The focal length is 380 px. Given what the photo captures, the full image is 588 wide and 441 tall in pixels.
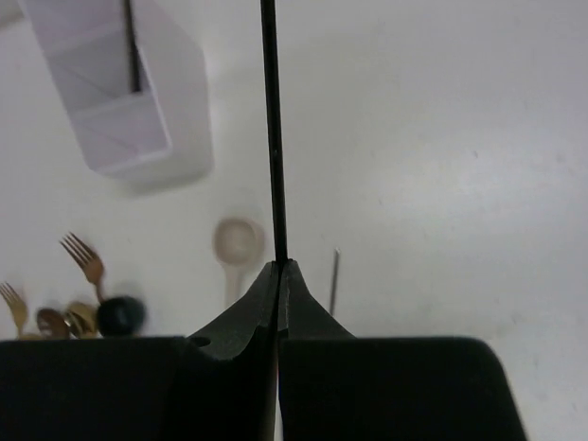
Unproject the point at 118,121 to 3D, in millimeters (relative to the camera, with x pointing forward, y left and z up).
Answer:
(344, 162, 91)

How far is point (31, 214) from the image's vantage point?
458 millimetres

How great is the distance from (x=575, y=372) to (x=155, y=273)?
0.377 metres

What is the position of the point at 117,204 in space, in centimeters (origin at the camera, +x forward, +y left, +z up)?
(41.8, 19.7, 1.7)

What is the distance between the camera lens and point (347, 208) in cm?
33.7

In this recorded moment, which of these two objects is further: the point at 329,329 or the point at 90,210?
the point at 90,210

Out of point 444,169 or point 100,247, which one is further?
point 100,247

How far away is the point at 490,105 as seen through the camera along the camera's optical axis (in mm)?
309

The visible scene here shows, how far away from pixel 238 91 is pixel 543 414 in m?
0.386

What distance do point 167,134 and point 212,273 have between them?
140 millimetres

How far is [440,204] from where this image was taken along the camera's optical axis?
313 millimetres

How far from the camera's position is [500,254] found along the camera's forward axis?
0.295 meters

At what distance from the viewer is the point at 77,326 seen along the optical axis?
400 mm

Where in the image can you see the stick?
(270, 133)

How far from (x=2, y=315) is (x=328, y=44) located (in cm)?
49.4

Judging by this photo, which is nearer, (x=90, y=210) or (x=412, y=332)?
(x=412, y=332)

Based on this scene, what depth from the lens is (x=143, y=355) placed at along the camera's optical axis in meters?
0.033

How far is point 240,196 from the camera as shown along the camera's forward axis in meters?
0.371
